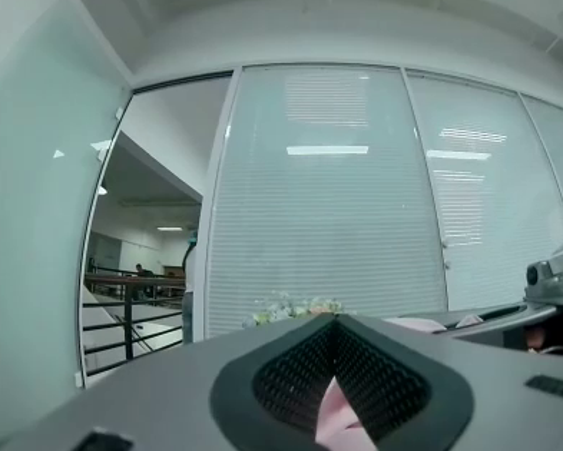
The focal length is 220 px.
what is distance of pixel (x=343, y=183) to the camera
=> about 98.2 cm
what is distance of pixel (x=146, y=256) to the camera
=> about 426.1 cm
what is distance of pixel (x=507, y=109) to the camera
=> about 88.7 cm
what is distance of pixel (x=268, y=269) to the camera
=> about 96.5 cm
